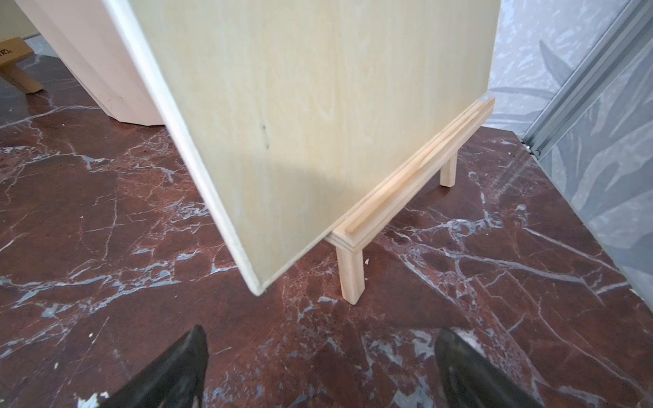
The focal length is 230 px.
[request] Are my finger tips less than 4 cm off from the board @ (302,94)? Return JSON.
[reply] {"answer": false}
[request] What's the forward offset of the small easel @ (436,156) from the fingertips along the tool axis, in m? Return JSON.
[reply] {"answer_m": 0.096}
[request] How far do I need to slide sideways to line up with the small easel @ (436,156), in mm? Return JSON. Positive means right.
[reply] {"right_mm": 81}
